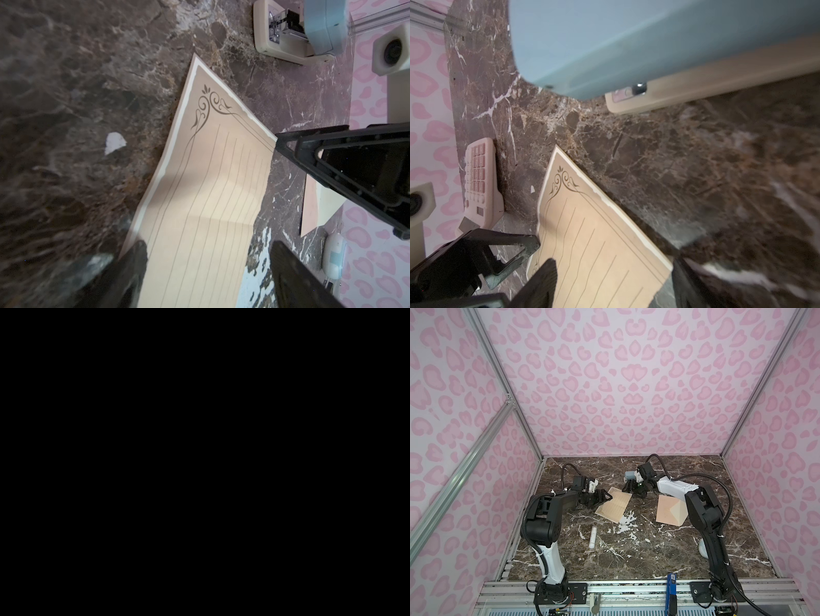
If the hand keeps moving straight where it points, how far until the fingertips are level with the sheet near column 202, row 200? 3.4 cm
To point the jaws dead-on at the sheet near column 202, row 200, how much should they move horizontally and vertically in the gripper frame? 0.3 cm left, then 0.3 cm up
